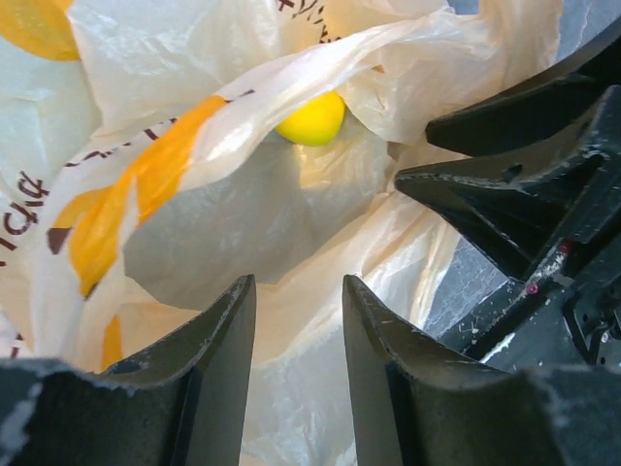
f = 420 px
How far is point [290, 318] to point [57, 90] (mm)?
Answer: It's about 141 millimeters.
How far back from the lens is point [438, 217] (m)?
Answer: Roughly 0.215 meters from the viewpoint.
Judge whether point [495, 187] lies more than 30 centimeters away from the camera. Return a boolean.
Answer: False
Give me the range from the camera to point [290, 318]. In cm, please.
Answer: Roughly 18.3 centimeters.
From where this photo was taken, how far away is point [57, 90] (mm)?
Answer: About 179 millimeters.
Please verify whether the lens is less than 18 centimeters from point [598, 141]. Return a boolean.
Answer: True
